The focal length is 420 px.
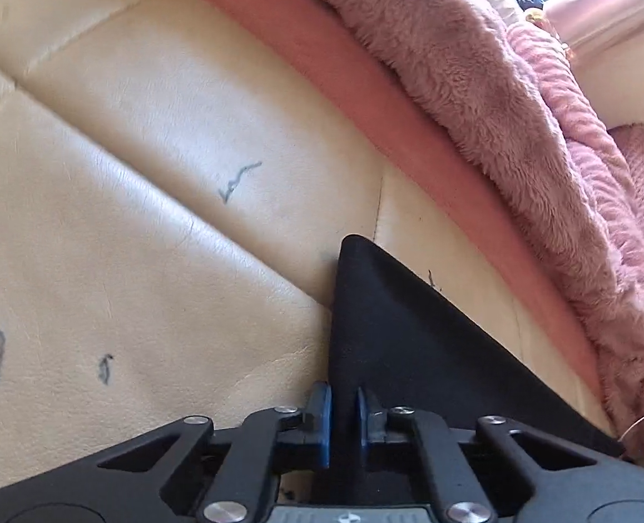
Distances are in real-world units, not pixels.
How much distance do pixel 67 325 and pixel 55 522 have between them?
0.078m

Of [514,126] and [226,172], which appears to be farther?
[514,126]

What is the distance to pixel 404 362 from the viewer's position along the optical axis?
0.193m

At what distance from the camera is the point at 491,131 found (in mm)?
349

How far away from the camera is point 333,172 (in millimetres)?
247

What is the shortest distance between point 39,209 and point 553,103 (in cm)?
158.5

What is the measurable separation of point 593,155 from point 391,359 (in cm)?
125.1

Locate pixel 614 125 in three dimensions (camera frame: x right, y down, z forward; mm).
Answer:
(1736, -863, 1942)

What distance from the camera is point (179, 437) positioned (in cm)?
8.5

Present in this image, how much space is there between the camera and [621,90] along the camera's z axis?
1765mm

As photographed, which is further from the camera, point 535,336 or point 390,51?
point 535,336

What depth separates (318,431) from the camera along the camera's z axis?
3.97 inches

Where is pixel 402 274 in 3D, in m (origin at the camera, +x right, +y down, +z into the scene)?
(0.041, 0.007, 0.210)

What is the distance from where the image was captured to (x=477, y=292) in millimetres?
322

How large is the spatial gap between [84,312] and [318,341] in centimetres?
10.2

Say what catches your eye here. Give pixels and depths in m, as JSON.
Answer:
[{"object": "pants", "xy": [402, 334], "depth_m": 0.199}]

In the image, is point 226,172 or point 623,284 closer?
point 226,172

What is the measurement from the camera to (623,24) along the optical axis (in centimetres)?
144.4
